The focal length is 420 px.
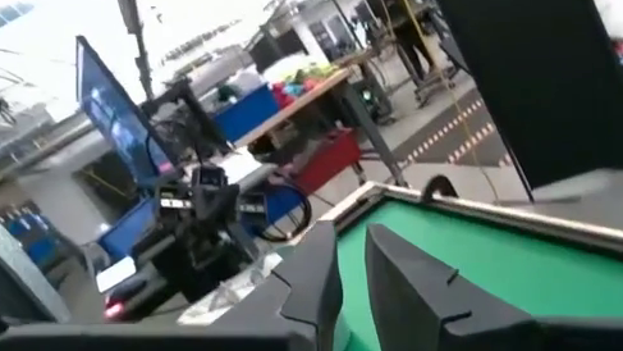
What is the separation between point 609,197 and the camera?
189.9cm

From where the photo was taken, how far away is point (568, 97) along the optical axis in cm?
195.4

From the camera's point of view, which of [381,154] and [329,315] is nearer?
[329,315]

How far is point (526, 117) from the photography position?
2060 mm

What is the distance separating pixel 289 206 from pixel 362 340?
70.65 inches

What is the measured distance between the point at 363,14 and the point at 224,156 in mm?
4107

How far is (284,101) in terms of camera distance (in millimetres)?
3095

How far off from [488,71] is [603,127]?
23.93 inches

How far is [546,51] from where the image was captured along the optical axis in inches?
74.36

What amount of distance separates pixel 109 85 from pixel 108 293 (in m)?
0.60

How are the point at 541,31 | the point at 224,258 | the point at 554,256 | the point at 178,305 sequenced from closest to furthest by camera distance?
1. the point at 554,256
2. the point at 224,258
3. the point at 178,305
4. the point at 541,31

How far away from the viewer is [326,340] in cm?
7.8

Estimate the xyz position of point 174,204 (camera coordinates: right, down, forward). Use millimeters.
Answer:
(-209, 44, 638)

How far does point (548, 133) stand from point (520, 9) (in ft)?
2.08

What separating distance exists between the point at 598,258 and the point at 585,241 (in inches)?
0.86

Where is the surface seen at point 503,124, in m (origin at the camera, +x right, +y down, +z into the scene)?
(0.981, -0.259, 2.113)

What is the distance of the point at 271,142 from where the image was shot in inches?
137.45

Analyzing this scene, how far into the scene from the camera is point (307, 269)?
77 mm

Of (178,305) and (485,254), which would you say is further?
(178,305)

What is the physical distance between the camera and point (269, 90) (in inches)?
117.61

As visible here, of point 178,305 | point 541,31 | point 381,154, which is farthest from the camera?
point 381,154

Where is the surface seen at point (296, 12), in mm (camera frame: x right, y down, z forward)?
(-191, -2044, 5172)

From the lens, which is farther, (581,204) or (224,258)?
(581,204)
